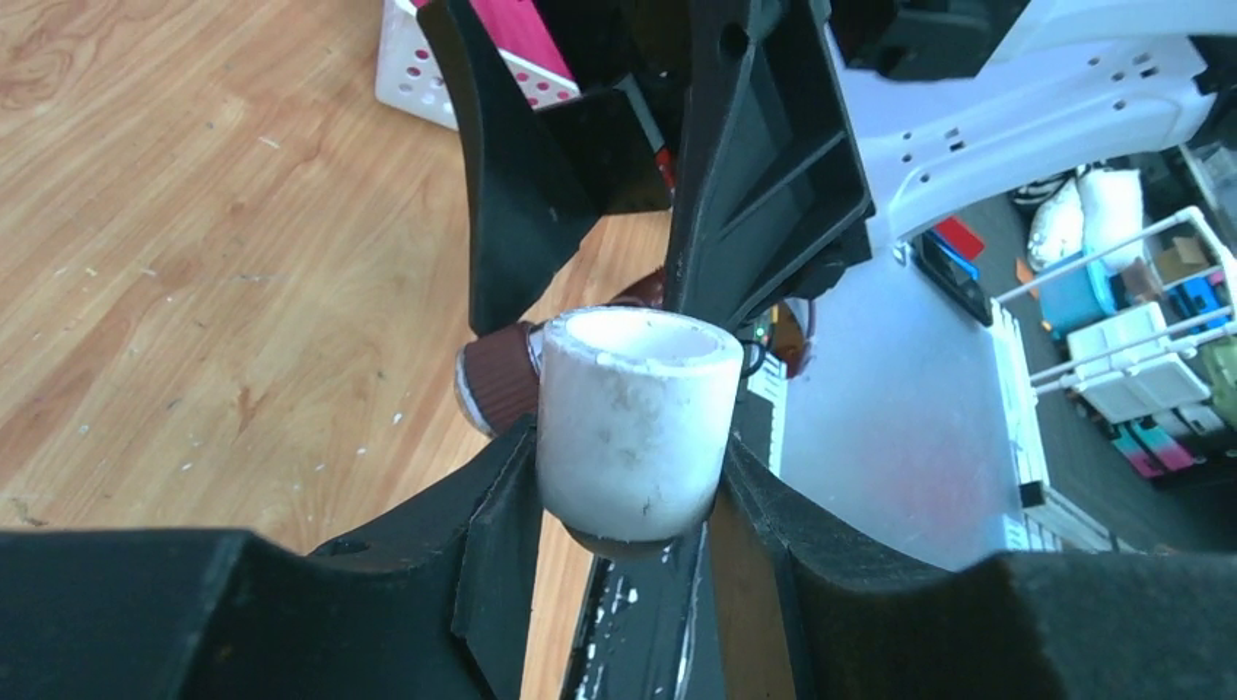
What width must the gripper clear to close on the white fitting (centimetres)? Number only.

3.3

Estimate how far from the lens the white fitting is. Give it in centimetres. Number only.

9.6

